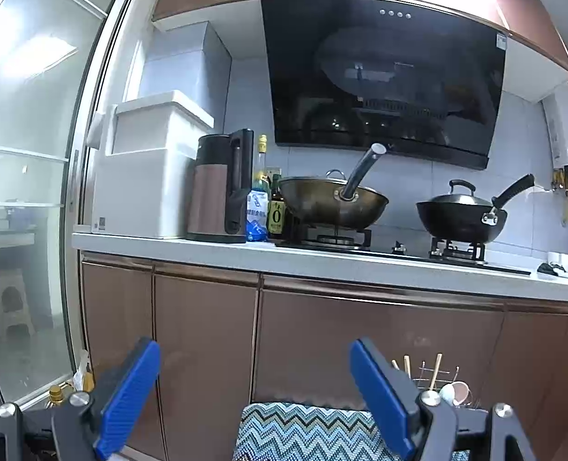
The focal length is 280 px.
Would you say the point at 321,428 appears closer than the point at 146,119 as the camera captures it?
Yes

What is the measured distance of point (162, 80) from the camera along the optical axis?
2.916 feet

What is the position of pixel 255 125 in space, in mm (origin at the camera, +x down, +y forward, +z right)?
(-457, 1169, -114)

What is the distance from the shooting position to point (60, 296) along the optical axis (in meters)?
0.764

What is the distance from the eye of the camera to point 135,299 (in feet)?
2.034

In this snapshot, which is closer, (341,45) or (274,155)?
(341,45)

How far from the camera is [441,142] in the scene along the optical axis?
3.161ft

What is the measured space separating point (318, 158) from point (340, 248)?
0.503m

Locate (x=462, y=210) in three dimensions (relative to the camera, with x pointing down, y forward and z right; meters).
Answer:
(-0.069, 0.685, 0.502)

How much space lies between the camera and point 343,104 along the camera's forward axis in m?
0.951

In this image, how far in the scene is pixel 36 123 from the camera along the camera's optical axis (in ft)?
1.994

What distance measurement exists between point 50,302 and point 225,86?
1133mm

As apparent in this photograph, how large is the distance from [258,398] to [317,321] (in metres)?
0.239

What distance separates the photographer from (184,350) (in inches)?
23.64

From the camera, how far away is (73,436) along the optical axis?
0.045 m

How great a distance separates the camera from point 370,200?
0.726 metres

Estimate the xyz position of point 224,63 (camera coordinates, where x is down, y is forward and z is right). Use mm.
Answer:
(-751, 1084, -242)

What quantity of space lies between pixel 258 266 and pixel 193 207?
22.7 centimetres

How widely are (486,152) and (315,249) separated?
2.944 ft

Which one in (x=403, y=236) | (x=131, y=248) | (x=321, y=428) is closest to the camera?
(x=321, y=428)

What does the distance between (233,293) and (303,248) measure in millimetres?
207

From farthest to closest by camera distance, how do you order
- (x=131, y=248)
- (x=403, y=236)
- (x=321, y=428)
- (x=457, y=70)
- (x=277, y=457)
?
1. (x=403, y=236)
2. (x=457, y=70)
3. (x=131, y=248)
4. (x=321, y=428)
5. (x=277, y=457)

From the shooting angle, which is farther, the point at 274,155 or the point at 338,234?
the point at 274,155
